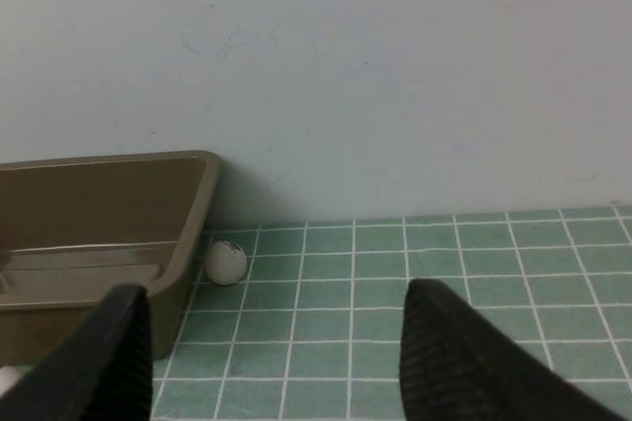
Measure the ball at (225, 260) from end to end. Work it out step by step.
Actual span ≈ 3.9 cm
Endpoints: (225, 241), (225, 285)
Span in pixels = 285 − 241 = 44 px
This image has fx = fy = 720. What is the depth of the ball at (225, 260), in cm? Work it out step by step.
Distance = focal length × actual span / span in pixels = 720 × 3.9 / 44 = 63.8 cm
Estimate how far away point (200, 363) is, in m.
0.57
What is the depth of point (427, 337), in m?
0.10
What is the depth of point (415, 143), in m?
0.68
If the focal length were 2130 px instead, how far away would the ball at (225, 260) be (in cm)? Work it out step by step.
Distance = focal length × actual span / span in pixels = 2130 × 3.9 / 44 = 188.8 cm
